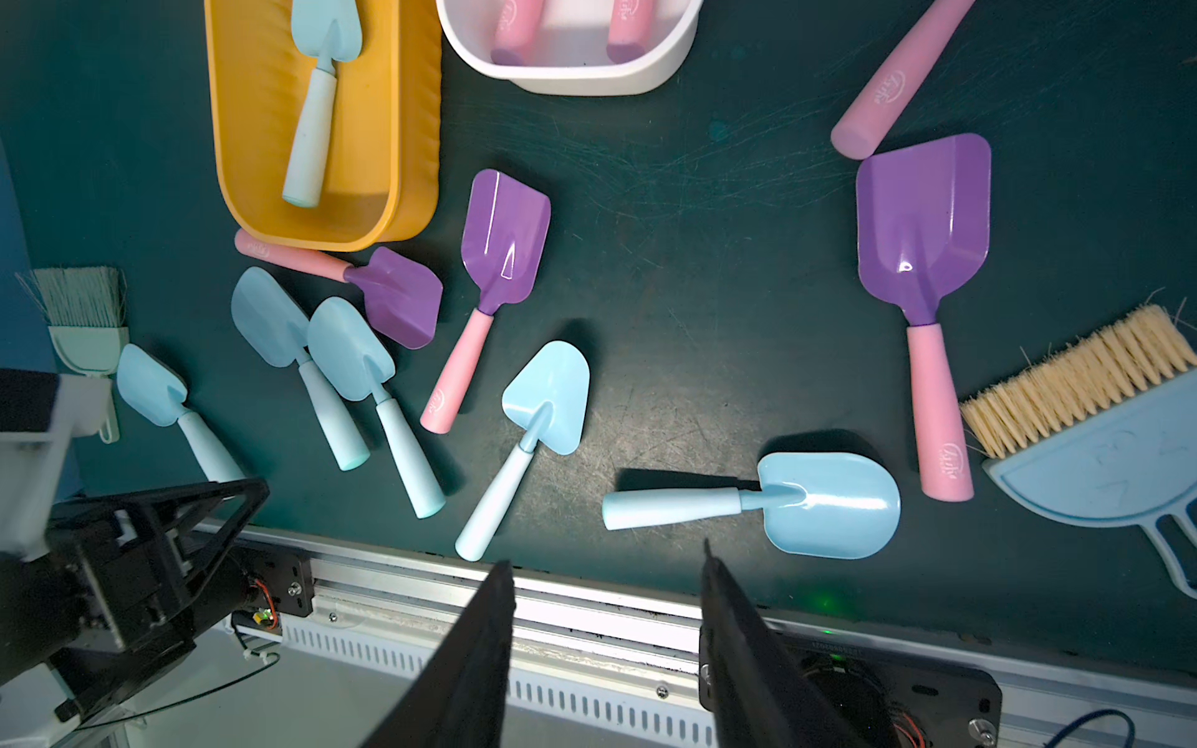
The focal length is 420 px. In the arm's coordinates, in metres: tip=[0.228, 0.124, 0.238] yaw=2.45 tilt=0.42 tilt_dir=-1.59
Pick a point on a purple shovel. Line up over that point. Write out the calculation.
Purple shovel: pixel (920, 185)
Going straight down, the gripper lands at: (683, 384)
Offset right in the image ≈ 0.135 m
Offset up in the image ≈ 0.122 m
Image right, in the arm's axes = (cos(yaw), sin(yaw)) = (cos(2.45), sin(2.45)) = (-0.770, 0.638)
Image up, in the arm's axes = (-sin(yaw), cos(yaw)) = (-0.638, -0.770)
Move = offset right × image right + offset up × image up = 0.135 × (-0.770, 0.638) + 0.122 × (-0.638, -0.770) = (-0.182, -0.008) m
New position = tip + move = (0.228, 0.124) + (-0.182, -0.008) = (0.046, 0.116) m
Distance to move = √((-0.182)² + (-0.008)²) = 0.182 m
Lined up before moving (within 0.02 m)? 0.182 ≥ 0.02, so no
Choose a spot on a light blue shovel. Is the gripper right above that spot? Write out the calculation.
Light blue shovel: pixel (546, 391)
Going straight down, the gripper lands at: (683, 384)
Offset right in the image ≈ -0.105 m
Offset up in the image ≈ -0.009 m
Image right, in the arm's axes = (cos(yaw), sin(yaw)) = (cos(2.45), sin(2.45)) = (-0.770, 0.638)
Image up, in the arm's axes = (-sin(yaw), cos(yaw)) = (-0.638, -0.770)
Move = offset right × image right + offset up × image up = -0.105 × (-0.770, 0.638) + (-0.009) × (-0.638, -0.770) = (0.087, -0.060) m
New position = tip + move = (0.228, 0.124) + (0.087, -0.060) = (0.315, 0.064) m
Distance to move = √(0.087² + (-0.060)²) = 0.106 m
Lined up (within 0.02 m)? 0.106 ≥ 0.02, so no
